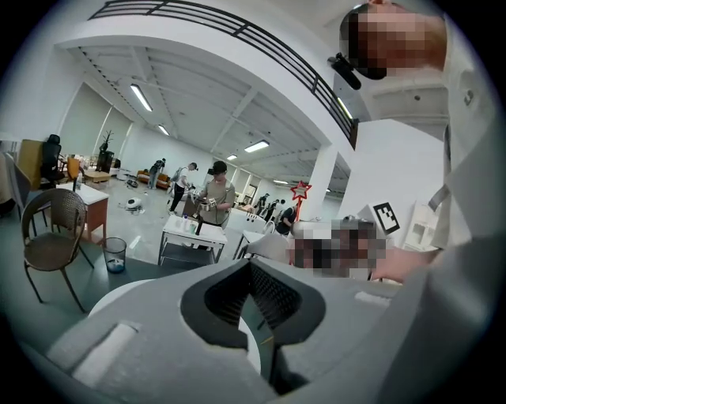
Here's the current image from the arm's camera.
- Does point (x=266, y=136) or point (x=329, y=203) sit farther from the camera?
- Point (x=329, y=203).
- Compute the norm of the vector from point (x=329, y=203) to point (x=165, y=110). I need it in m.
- 6.67 meters.
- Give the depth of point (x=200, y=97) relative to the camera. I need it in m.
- 1.94 meters.
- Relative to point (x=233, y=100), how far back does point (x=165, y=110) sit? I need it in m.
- 0.79 meters.
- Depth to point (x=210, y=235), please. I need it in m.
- 1.31 meters.
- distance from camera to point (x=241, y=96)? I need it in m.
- 1.70 meters.
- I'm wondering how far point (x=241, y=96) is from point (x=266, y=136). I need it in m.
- 1.06 meters.
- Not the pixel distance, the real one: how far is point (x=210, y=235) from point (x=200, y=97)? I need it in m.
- 2.72 meters.
